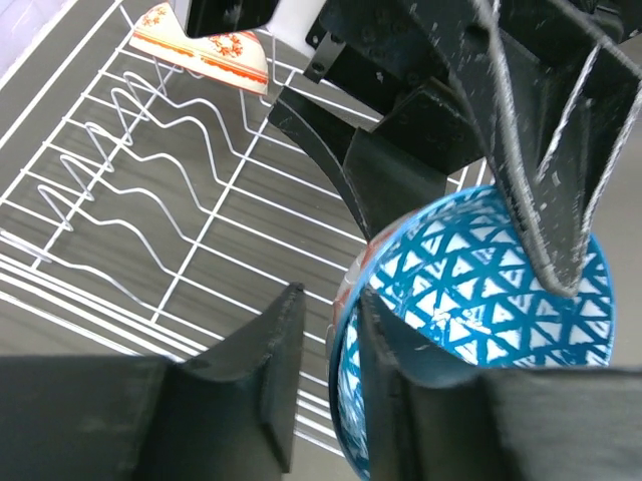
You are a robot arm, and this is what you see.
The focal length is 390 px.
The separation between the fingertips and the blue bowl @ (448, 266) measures 0.062 meters.
